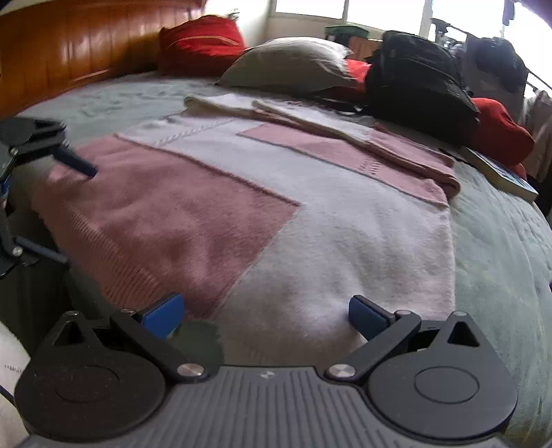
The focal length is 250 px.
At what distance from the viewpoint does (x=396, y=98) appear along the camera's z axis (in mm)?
534

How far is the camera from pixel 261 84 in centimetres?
71.4

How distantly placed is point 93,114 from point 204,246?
519mm

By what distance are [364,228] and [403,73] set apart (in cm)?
57.4

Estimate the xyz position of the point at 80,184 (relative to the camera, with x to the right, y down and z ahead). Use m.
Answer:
(-0.200, -0.056, 0.218)

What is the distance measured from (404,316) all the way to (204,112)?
1.440ft

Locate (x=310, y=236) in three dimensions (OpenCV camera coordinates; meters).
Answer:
(0.033, 0.000, 0.191)

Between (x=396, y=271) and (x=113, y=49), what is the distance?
5.176 ft

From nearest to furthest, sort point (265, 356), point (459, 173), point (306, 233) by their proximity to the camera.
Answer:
point (265, 356)
point (306, 233)
point (459, 173)

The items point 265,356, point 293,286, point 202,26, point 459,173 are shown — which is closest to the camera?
point 265,356

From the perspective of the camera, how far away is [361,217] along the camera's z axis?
215 mm

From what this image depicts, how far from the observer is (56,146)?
0.177m

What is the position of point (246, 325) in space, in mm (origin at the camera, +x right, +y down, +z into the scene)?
(-12, 53, 145)

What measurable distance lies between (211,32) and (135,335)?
143.8 centimetres

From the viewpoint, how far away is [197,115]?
0.397 m

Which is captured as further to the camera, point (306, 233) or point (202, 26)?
point (202, 26)

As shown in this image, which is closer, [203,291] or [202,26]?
[203,291]

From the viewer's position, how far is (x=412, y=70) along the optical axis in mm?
489

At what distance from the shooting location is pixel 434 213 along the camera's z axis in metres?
0.233

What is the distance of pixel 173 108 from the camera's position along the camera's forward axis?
458 mm

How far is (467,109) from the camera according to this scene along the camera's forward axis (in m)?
0.449

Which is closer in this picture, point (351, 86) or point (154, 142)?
point (154, 142)

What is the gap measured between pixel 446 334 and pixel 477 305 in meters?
0.152
